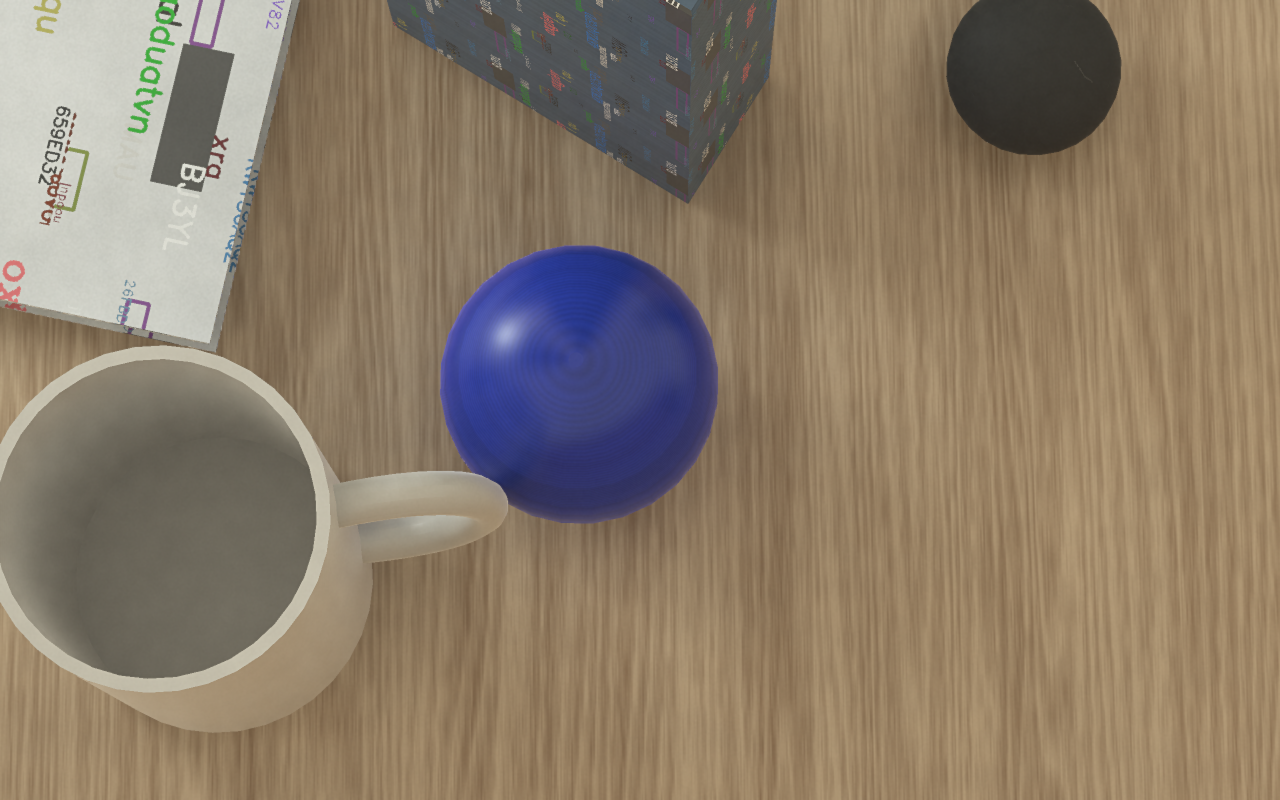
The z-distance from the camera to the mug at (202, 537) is 90 cm.
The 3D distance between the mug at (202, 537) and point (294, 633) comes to 11 cm.
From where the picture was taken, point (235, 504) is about 90 cm away.
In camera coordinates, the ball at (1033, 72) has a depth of 88 cm.
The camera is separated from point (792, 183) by 92 cm.
